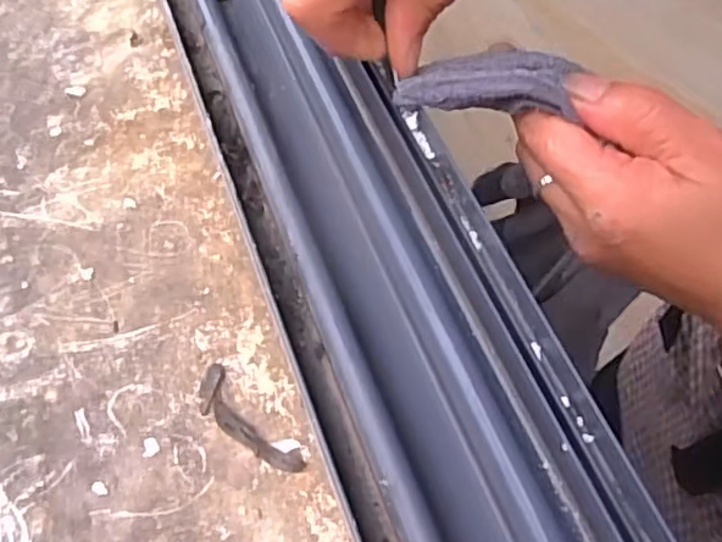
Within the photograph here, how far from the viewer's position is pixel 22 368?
258 mm

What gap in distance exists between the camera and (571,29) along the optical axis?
1.880m

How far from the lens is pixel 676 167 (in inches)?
9.88

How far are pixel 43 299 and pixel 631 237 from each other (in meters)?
0.214

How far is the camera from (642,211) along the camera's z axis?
24.7cm

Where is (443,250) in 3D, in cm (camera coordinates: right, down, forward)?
(2.8, -0.7, 25.0)

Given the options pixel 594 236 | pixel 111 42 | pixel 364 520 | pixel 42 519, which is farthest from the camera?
pixel 111 42

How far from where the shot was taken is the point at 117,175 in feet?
0.989

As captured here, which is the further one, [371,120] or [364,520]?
[371,120]

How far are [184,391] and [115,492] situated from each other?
0.038 meters

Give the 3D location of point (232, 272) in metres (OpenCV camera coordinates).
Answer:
(-0.048, 0.001, 0.272)

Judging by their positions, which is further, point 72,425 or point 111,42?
point 111,42

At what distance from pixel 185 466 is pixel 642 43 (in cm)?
191.8

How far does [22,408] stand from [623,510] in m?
0.196

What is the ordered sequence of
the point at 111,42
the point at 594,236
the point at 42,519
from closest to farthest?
the point at 42,519 → the point at 594,236 → the point at 111,42

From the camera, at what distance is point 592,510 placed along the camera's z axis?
20.2 cm

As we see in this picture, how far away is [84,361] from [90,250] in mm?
48

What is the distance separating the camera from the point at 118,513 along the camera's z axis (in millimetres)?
229

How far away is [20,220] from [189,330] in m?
0.092

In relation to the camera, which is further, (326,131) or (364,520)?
(326,131)

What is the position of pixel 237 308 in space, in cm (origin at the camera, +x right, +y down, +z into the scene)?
(-4.5, 1.3, 26.3)

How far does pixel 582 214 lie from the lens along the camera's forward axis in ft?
0.848

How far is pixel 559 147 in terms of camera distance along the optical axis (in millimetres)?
257
